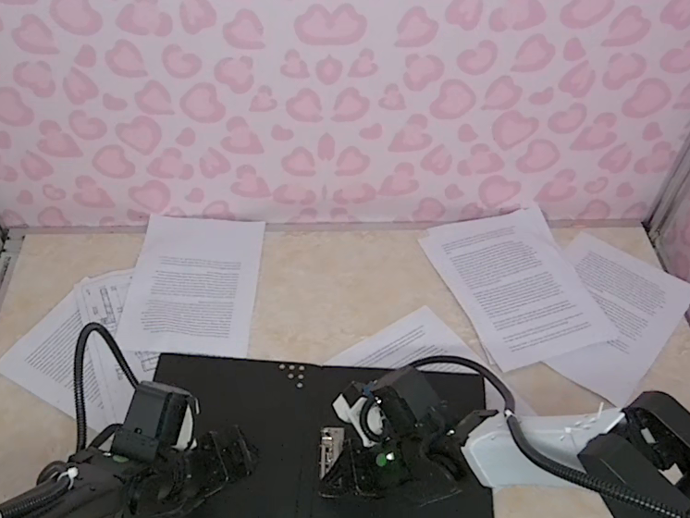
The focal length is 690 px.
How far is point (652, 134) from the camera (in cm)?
112.5
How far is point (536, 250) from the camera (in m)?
1.20
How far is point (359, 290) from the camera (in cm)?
114.5
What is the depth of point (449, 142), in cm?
113.5
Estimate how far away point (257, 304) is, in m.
1.13
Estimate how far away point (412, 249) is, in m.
1.20
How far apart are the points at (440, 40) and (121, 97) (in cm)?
48.8
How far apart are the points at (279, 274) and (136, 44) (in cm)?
42.2
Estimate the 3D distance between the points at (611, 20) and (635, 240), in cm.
40.9
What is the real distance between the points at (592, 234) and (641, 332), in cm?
21.5
